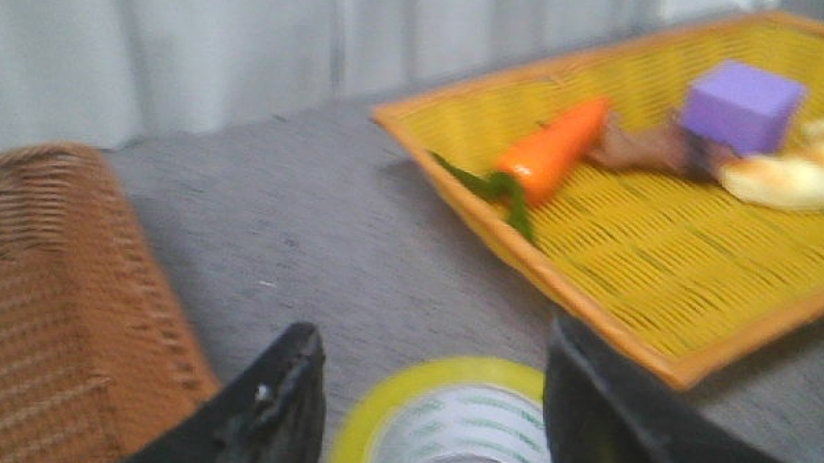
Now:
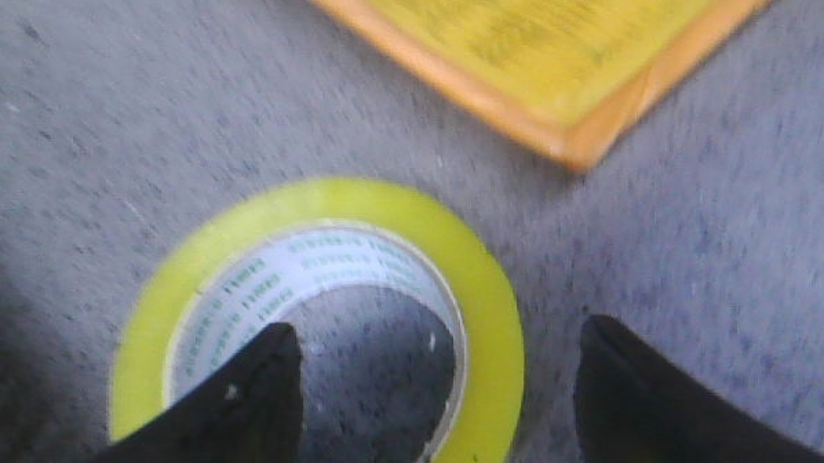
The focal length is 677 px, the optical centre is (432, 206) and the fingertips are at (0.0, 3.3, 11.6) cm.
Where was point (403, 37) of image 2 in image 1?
[569, 281]
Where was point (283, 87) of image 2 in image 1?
[454, 314]
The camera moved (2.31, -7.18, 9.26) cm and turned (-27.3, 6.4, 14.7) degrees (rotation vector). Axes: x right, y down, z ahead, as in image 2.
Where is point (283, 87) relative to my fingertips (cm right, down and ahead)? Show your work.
Same point in image 1: (454, 314)
Lens distortion: small
Without the rotation = (454, 314) rotated by (27.3, -6.4, -14.7) degrees = (362, -13)
Parallax in y = -13 - 87 = -100 px
Pixels from centre = -13 - 206 = -219 px
Depth = (focal length * move down - pixels from centre * move ahead) / parallax = (677 * (-7.18) - (-219) * 9.26) / (-100) = (-4860.86 - (-2027.94)) / (-100) = -2832.92 / (-100) = 28.3 cm
Right of the camera = (x - centre x) * depth / focal length = (283 - 432) * 28.3 / 677 = -6.2 cm
Down from the camera = (y - centre y) * depth / focal length = (87 - 206) * 28.3 / 677 = -5.0 cm
Offset = (right, down, depth) - fingertips = (-6.2, -5.0, 28.3) - (0.0, 3.3, 11.6) = (-6.2, -8.3, 16.7) cm
Would the fingertips close on that exact spot? no
